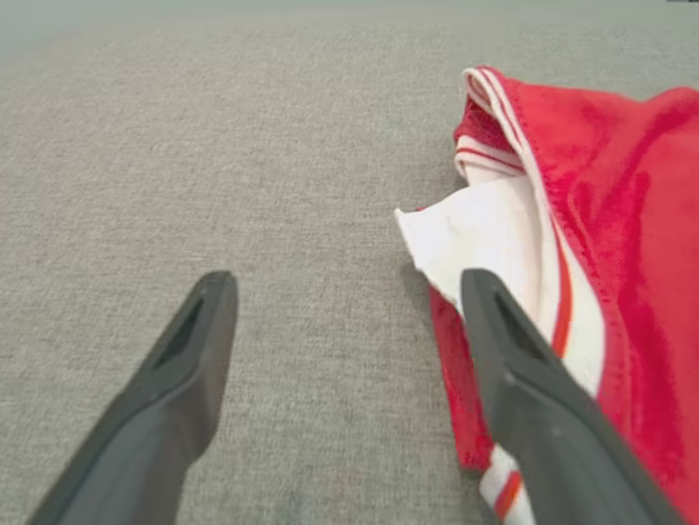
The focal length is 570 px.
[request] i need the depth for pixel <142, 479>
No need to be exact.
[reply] 0.07 meters
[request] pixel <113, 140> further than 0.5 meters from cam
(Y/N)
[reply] N
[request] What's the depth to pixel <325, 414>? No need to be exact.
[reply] 0.17 meters
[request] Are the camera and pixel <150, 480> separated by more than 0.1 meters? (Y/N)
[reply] N
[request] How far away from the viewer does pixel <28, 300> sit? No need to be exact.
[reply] 0.21 meters
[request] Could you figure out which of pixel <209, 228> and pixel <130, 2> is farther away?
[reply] Pixel <130, 2>
